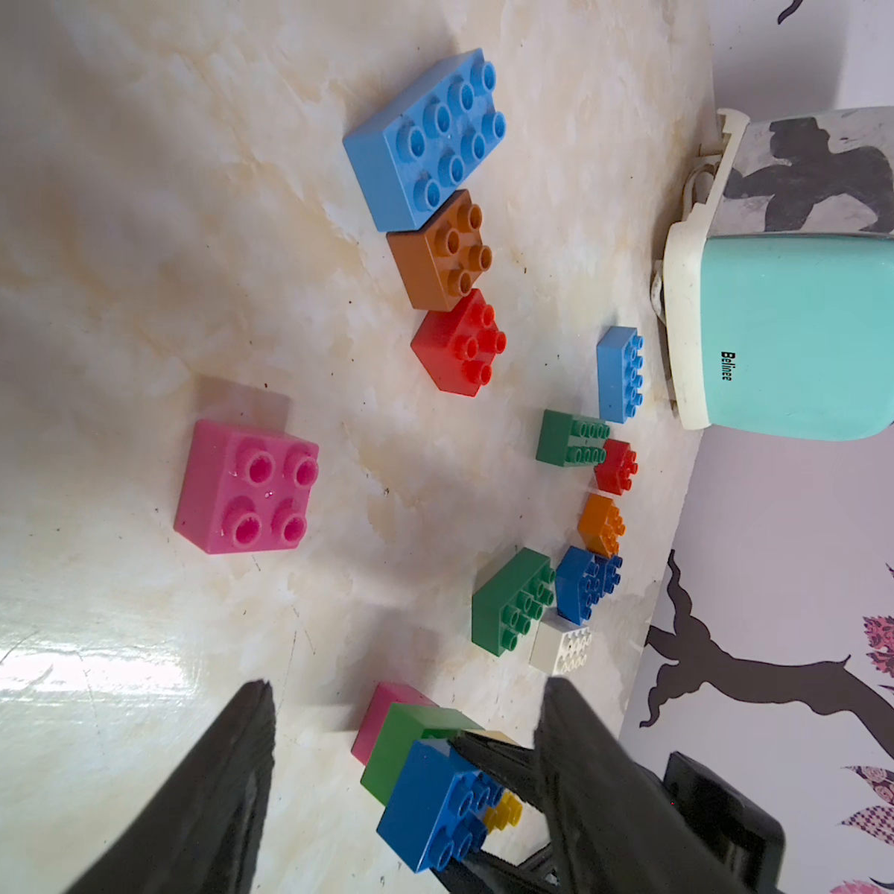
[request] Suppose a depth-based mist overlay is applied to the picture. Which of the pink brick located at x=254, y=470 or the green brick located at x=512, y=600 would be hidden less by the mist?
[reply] the pink brick
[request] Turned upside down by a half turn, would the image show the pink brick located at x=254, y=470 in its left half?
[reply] no
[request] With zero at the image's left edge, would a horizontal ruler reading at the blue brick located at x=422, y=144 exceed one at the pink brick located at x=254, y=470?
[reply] yes
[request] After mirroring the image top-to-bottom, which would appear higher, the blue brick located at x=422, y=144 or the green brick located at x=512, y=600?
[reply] the green brick
